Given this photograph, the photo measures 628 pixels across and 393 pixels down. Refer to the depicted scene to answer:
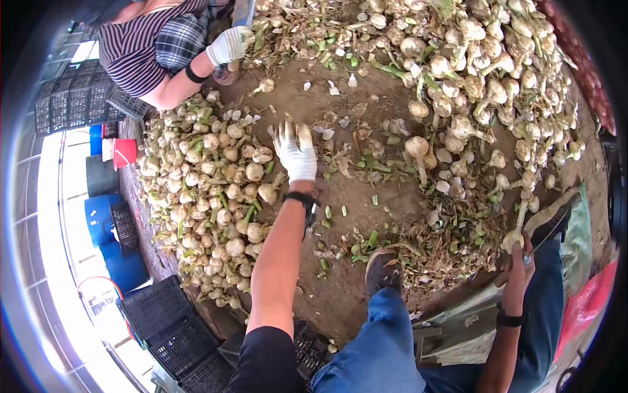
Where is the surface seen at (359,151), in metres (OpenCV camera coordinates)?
(0.102, -0.124, 0.475)

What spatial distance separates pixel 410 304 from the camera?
0.508 meters

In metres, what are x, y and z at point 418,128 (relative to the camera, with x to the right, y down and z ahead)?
(0.237, -0.173, 0.412)

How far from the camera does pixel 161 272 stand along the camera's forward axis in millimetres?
1087

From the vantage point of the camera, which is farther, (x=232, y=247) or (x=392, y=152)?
(x=232, y=247)

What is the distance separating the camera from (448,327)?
1.506 feet

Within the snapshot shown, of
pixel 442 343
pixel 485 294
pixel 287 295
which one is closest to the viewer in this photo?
pixel 287 295

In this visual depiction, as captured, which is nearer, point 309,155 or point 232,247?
point 309,155

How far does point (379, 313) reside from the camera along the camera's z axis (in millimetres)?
405

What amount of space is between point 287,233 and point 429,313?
0.523 m

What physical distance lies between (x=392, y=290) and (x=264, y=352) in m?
0.319

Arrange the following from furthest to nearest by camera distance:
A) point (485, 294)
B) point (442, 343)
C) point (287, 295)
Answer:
point (442, 343) → point (485, 294) → point (287, 295)

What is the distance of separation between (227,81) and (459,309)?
42.21 inches

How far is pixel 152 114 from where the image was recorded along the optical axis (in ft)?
2.952

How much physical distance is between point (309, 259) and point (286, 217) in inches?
10.38

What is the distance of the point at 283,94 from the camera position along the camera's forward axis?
51.8cm

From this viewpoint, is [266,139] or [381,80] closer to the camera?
[381,80]

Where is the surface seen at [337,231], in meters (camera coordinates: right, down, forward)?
(0.052, 0.080, 0.540)

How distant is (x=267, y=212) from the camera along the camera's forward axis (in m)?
0.627

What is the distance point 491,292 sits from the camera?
1.293 feet

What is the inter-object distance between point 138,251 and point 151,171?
1.676 m

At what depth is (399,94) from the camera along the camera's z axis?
41.3 centimetres

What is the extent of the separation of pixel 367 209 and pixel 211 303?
928 mm
